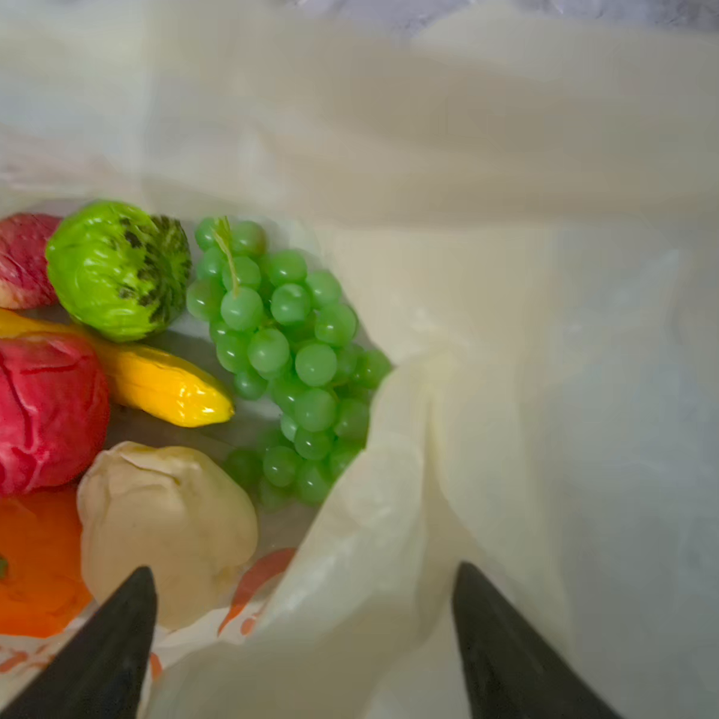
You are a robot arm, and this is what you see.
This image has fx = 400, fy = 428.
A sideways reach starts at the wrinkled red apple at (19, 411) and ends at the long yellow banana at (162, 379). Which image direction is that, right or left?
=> right
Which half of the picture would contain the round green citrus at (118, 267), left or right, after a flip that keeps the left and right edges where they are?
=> left
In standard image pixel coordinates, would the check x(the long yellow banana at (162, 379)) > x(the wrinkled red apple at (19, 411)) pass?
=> yes
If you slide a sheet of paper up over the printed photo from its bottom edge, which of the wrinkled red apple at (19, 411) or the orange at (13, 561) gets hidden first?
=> the orange
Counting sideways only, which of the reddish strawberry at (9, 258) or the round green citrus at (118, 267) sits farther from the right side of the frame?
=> the reddish strawberry
